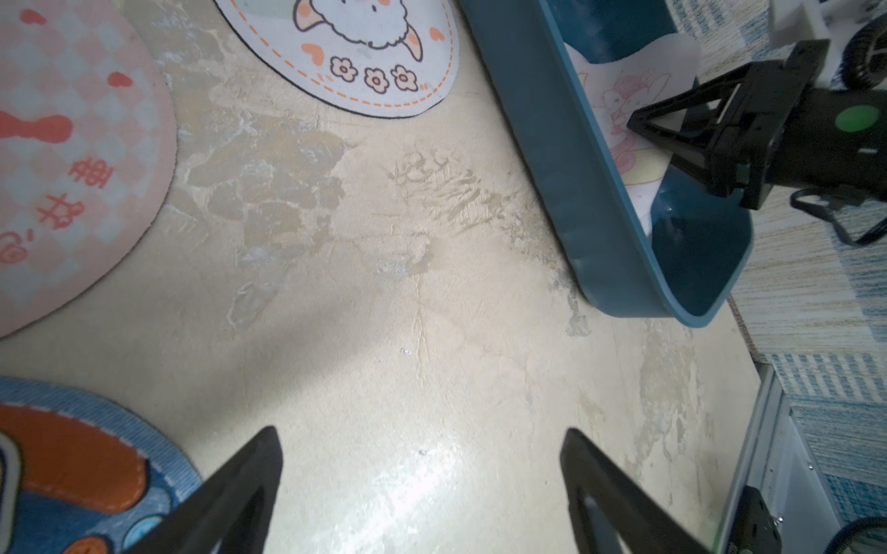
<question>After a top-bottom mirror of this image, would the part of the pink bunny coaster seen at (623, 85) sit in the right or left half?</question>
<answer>right</answer>
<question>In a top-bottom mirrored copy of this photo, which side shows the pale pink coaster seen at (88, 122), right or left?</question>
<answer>left</answer>
